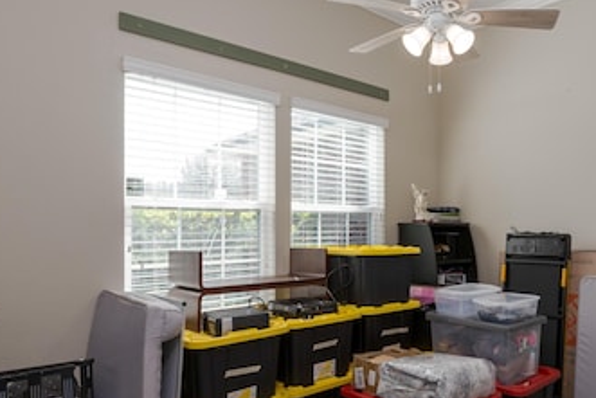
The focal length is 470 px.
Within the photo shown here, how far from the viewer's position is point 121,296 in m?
2.66

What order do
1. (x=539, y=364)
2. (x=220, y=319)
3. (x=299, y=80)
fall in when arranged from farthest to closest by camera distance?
(x=299, y=80) → (x=539, y=364) → (x=220, y=319)

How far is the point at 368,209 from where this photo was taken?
4.00 m

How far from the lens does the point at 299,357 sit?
107 inches

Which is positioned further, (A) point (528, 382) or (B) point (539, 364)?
(B) point (539, 364)

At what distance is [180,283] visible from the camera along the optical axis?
2.88 meters

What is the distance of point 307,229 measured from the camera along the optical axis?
367cm

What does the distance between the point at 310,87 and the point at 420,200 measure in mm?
1338

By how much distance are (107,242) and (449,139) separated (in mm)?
2998

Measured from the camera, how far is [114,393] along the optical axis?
2435mm

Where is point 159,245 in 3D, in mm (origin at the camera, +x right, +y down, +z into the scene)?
(-779, 293, 3075)

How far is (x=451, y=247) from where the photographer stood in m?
3.94

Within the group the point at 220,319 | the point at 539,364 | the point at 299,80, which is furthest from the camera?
the point at 299,80

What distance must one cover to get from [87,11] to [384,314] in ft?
7.97

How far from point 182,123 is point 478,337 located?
2224 mm

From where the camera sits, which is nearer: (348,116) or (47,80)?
(47,80)

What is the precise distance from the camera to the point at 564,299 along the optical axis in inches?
119

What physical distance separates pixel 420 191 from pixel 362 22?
4.99ft

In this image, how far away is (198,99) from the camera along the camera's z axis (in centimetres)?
321

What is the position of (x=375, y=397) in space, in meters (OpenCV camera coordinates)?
(0.43, 1.07, 2.44)

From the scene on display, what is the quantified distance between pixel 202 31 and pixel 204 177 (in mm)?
907

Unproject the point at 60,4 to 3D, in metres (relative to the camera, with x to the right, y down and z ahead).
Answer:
(-1.15, -0.98, 2.80)

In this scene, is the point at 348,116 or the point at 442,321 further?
the point at 348,116
